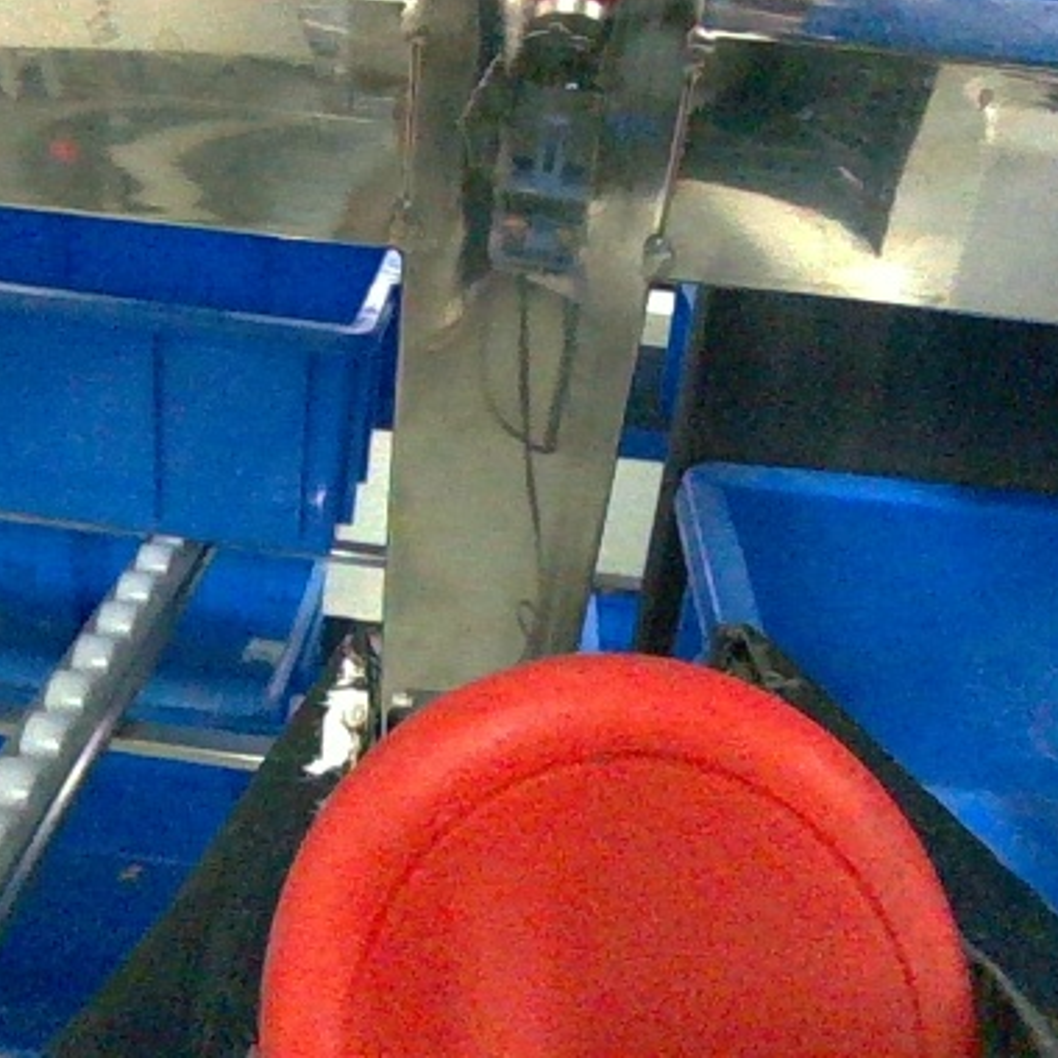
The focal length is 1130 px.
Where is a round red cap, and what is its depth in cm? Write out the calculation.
Pixel: (602, 856)
Edge pixels: (302, 856), (925, 856)
Size in pixels = 925 - 302 = 623 px
Actual size ≈ 3.5 cm
Depth = focal length * actual size / size in pixels = 1130 * 3.5 / 623 = 6.3 cm
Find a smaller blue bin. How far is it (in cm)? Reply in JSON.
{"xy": [143, 377], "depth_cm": 69.2}
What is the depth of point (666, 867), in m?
0.063
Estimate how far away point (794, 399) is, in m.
0.494
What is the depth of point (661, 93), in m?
0.151
